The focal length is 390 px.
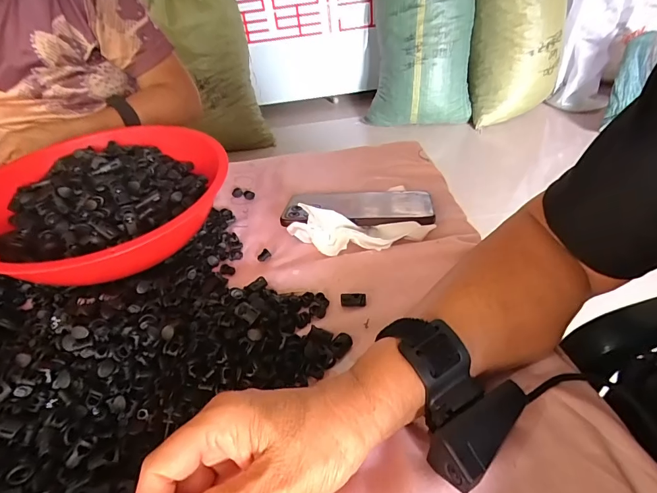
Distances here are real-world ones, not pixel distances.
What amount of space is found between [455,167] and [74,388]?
1660 millimetres

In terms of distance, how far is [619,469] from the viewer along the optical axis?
0.788 ft

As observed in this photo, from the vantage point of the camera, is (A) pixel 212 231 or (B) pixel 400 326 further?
(A) pixel 212 231

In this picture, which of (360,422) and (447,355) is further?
(447,355)

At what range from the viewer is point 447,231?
16.09 inches

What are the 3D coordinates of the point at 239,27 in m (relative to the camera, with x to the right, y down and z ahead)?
(-0.344, -0.850, 1.526)

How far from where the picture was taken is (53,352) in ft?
0.962

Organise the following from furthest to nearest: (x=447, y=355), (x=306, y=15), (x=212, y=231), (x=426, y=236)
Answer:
1. (x=306, y=15)
2. (x=212, y=231)
3. (x=426, y=236)
4. (x=447, y=355)

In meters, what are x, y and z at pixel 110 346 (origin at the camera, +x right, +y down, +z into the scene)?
(-0.161, 0.074, 0.291)

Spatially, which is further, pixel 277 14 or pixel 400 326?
pixel 277 14

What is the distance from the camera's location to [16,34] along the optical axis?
0.570 meters

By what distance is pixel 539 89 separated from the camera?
1.580 metres

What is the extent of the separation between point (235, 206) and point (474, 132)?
4.610ft

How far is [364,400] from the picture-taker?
0.715 ft

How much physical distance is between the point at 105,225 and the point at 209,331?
138 mm

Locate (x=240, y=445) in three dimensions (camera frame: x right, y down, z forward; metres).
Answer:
(-0.045, 0.102, 0.201)

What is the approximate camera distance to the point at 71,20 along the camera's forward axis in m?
0.587

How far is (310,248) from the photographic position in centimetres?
41.1

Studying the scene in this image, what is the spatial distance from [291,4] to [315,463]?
5.971 feet

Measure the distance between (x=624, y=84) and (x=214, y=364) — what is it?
171.3 cm

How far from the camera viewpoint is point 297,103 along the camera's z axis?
5.958 feet

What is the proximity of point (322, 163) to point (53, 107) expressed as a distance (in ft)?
1.438

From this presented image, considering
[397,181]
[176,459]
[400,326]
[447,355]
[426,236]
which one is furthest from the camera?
[397,181]
